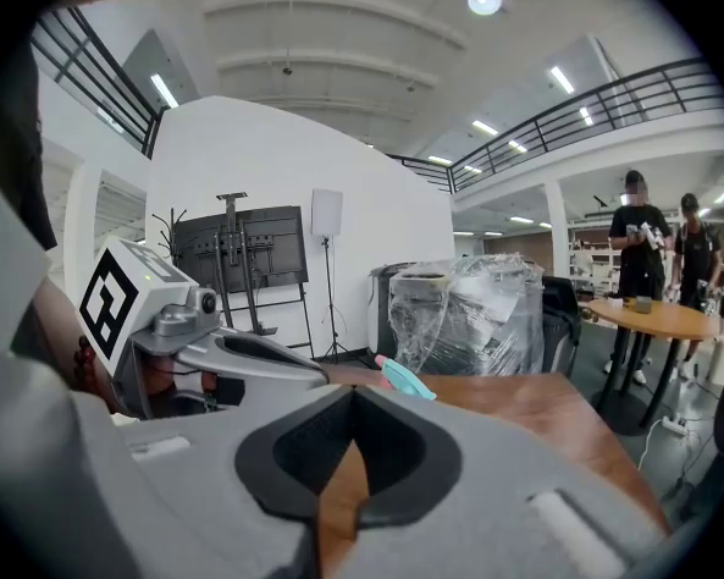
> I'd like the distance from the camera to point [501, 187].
2.92 meters.
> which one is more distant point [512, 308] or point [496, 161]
Point [496, 161].
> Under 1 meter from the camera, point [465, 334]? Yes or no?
Yes.
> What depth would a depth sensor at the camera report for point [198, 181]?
1.17 meters.
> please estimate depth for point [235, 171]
1.30 meters.
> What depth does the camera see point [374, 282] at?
1.61 meters.
